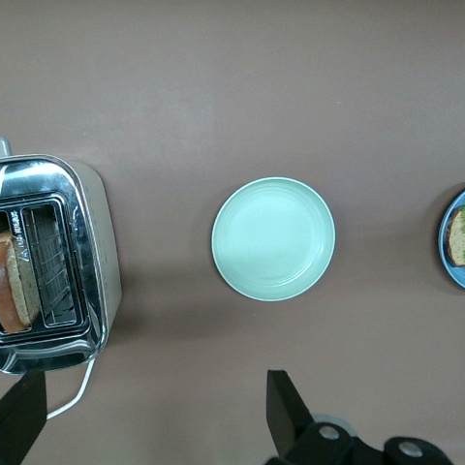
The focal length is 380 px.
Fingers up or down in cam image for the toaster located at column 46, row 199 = Up.
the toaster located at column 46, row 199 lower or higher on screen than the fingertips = Higher.
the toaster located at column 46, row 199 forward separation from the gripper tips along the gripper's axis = 0.250m.
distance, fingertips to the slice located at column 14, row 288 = 0.271m.
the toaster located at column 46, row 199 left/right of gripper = Left.
